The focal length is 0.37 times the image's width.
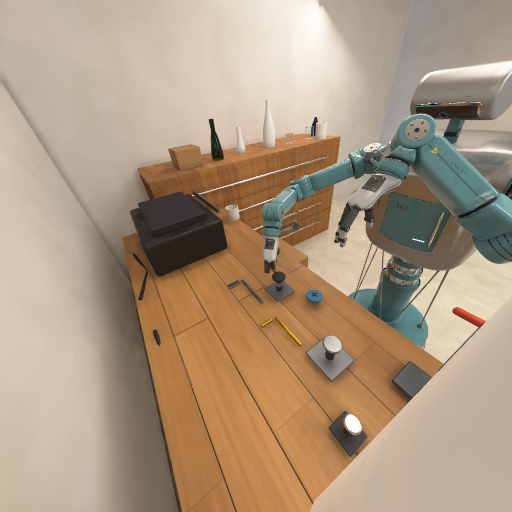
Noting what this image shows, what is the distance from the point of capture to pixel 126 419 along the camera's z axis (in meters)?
0.809

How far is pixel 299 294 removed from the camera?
0.817 meters

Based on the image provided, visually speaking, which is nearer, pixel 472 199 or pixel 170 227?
pixel 472 199

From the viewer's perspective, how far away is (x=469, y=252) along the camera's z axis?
696 millimetres

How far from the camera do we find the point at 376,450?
6.3 cm

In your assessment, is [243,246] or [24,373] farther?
[243,246]

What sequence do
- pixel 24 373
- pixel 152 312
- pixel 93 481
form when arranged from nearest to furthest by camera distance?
pixel 24 373 < pixel 93 481 < pixel 152 312

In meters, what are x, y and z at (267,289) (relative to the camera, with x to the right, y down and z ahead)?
(0.047, 0.136, 0.835)

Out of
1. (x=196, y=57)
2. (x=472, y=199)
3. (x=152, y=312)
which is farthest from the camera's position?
(x=196, y=57)

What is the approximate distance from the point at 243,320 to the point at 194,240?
1.506 ft

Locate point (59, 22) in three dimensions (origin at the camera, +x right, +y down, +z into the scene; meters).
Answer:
(-1.114, -1.324, 1.169)

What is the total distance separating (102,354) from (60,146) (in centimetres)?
144.2

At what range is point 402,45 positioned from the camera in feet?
9.240

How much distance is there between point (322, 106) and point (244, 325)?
105.56 inches

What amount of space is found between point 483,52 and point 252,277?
3.735m

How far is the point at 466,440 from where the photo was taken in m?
0.026

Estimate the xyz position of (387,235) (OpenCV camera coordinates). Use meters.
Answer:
(0.557, -0.087, 0.873)

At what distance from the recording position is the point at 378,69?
2.558 metres

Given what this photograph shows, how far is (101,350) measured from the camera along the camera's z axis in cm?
86.7

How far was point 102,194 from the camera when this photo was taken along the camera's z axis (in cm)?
164.0

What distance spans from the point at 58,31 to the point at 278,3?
1610 millimetres

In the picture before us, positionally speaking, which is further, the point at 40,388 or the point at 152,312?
the point at 152,312

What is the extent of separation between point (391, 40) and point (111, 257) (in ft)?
12.899
